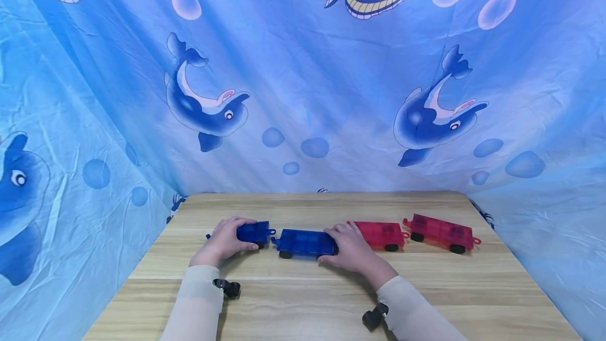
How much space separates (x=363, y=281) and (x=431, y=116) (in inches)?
19.15

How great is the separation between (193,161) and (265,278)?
1.545 ft

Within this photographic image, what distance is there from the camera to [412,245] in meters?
0.634

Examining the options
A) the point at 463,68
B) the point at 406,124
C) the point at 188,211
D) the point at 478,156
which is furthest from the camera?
the point at 188,211

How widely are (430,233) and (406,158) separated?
9.56 inches

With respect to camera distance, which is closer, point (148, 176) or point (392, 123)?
point (392, 123)

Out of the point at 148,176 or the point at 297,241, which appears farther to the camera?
the point at 148,176

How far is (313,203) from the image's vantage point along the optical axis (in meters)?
0.823

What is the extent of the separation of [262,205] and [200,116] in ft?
1.218

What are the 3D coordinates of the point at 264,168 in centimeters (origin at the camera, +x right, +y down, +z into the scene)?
(-13.0, -0.8, 79.5)

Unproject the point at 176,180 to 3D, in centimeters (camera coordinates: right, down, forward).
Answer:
(-44.4, 3.8, 83.8)

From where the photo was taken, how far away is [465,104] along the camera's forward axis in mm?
562

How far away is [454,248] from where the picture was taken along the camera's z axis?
60.6cm

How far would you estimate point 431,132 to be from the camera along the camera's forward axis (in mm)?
614

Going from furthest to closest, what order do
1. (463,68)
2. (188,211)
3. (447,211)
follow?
(188,211), (447,211), (463,68)

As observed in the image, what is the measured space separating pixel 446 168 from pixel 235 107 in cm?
65.3

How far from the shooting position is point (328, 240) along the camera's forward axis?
0.625 meters

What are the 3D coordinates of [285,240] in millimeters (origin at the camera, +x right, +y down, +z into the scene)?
(-49, 213, 641)

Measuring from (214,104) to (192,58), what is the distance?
0.407 feet

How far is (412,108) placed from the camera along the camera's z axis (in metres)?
0.564

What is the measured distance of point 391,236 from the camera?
64.4cm

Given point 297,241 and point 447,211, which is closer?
point 297,241

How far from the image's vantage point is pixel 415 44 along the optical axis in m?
0.455
